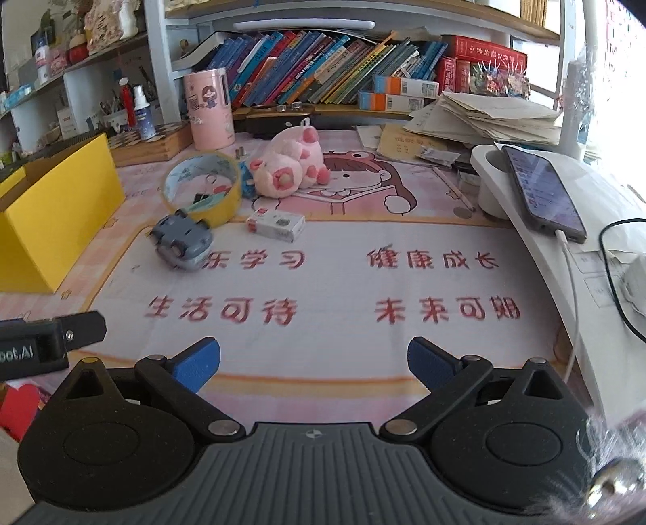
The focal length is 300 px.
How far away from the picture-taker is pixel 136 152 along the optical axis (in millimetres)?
519

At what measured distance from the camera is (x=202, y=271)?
10.97 inches

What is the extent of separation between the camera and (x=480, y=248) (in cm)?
28.9

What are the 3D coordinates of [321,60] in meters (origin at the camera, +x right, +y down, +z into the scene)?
(0.023, -0.476, 0.575)

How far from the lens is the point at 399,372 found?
0.195m

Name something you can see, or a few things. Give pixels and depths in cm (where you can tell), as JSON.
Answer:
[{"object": "pink cylindrical holder", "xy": [210, 109], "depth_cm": 48.7}, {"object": "small white box", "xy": [275, 227], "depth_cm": 30.3}, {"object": "charging cable", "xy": [573, 291]}, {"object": "grey toy car", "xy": [182, 241], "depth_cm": 25.0}, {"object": "wooden box", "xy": [156, 141], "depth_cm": 50.4}, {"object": "pink plush pig", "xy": [289, 168], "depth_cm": 34.7}]

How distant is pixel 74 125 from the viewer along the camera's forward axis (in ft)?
2.248

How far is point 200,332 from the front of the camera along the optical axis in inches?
8.88

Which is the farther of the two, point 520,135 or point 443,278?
point 520,135

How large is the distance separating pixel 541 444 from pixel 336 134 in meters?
0.612

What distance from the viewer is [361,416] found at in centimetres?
17.3

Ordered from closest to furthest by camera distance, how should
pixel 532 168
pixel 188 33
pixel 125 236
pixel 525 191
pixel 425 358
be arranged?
pixel 425 358
pixel 525 191
pixel 532 168
pixel 125 236
pixel 188 33

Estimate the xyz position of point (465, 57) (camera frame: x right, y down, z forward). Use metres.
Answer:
(0.374, -0.509, 0.527)

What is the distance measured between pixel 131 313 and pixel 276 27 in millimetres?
650

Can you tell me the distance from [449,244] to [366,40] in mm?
563

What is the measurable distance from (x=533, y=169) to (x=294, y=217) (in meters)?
0.290

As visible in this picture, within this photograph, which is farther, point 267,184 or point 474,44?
point 474,44

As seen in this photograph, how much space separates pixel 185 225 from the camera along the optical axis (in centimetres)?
26.3
